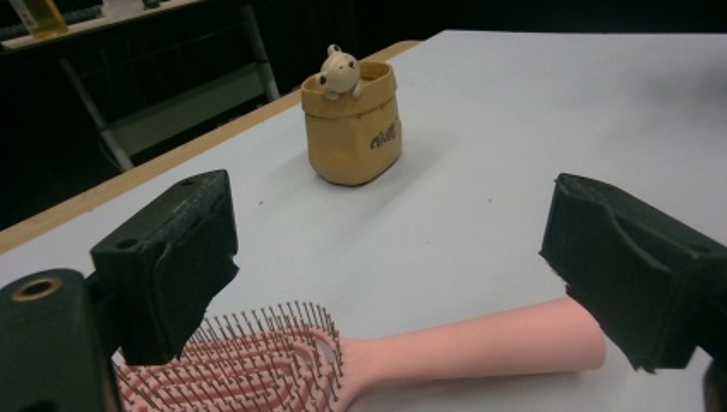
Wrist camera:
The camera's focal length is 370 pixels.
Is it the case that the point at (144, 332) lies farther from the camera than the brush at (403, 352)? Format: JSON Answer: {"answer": false}
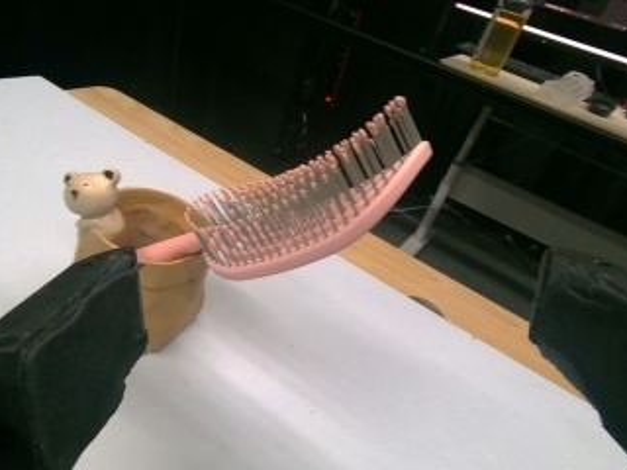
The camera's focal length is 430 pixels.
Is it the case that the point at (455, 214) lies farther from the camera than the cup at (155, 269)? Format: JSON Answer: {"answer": true}
